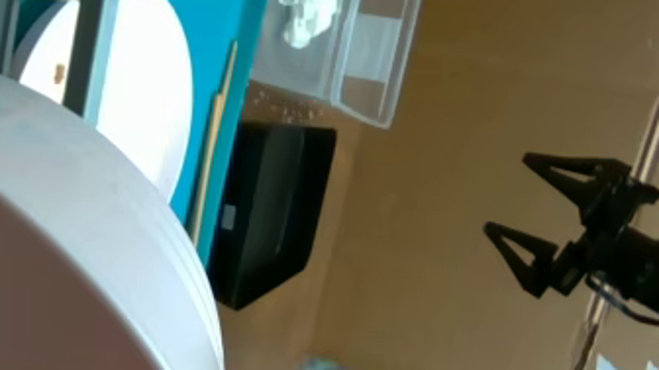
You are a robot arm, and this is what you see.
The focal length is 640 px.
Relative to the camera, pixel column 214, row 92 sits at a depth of 20.8 in.
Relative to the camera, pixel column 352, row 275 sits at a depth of 47.7 in.
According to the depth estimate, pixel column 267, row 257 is 30.6 in from the camera.
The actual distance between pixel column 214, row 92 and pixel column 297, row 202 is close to 12.4 in.
